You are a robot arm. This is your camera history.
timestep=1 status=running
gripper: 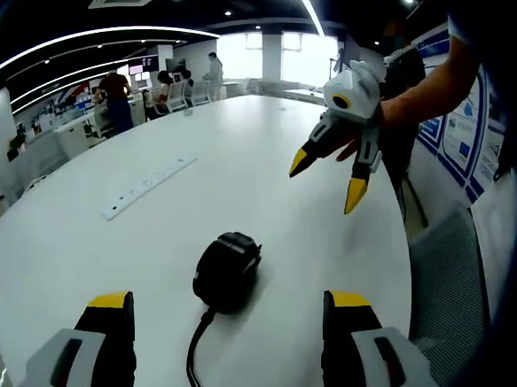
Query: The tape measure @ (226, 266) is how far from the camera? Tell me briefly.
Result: 17 centimetres, roughly.
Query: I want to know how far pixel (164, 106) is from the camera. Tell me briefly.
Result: About 275 centimetres.
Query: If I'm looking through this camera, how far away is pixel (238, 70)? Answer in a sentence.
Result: The camera is 481 centimetres from pixel (238, 70).
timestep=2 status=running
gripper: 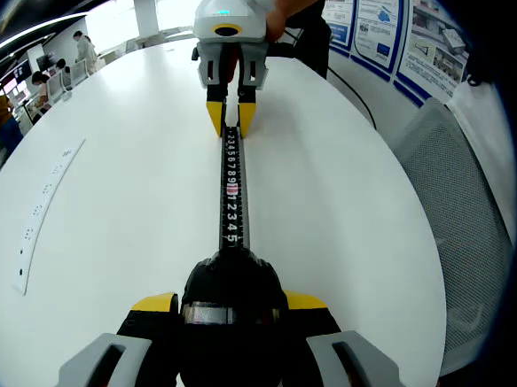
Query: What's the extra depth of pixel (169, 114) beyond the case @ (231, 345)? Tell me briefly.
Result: Roughly 22 centimetres.
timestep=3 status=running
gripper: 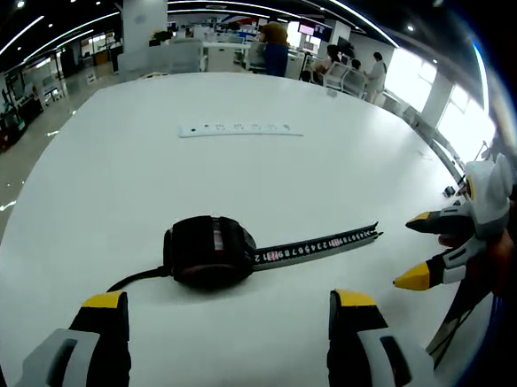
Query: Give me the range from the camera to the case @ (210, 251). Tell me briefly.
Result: Maybe 14 centimetres.
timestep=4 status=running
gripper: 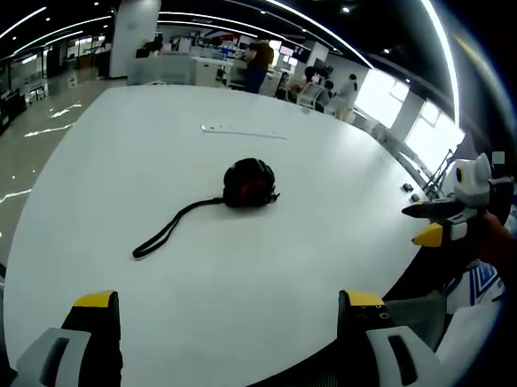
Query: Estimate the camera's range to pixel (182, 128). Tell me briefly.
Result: About 50 centimetres.
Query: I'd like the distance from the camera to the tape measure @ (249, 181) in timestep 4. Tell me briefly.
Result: Around 30 centimetres.
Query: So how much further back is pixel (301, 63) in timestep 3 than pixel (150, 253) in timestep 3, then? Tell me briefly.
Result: Close to 262 centimetres.
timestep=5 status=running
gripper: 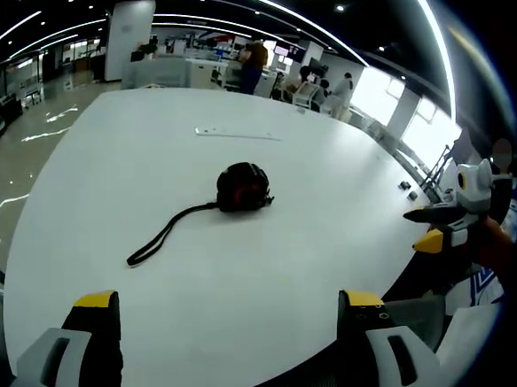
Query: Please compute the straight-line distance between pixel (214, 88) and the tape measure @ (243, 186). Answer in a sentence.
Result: I get 335 centimetres.
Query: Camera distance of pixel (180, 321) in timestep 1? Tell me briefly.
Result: About 18 centimetres from the camera.
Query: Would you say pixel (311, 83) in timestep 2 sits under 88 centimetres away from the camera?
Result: Yes.
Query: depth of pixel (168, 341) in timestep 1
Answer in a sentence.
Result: The camera is 15 centimetres from pixel (168, 341) in timestep 1.
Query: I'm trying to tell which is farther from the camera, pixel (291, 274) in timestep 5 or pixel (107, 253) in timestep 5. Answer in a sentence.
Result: Pixel (291, 274) in timestep 5 is farther.
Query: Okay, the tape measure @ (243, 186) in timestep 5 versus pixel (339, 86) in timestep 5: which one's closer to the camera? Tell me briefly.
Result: Closer: the tape measure @ (243, 186) in timestep 5
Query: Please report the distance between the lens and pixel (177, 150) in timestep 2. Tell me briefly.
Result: Maybe 22 centimetres.
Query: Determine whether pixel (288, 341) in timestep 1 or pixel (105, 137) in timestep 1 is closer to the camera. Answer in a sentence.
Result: Pretty sure it's pixel (288, 341) in timestep 1.
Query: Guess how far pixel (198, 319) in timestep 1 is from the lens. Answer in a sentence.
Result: It's about 18 centimetres away.
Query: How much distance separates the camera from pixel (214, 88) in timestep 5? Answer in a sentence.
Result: That's 295 centimetres.
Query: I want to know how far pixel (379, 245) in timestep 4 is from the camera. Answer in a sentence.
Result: It's roughly 41 centimetres from the lens.
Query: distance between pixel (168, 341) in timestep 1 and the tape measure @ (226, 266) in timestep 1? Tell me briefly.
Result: Somewhere around 13 centimetres.
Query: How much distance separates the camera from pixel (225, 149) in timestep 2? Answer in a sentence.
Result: That's 21 centimetres.
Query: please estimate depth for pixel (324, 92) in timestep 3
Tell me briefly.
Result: Approximately 89 centimetres.
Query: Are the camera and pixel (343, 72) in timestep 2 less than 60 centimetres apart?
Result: No.
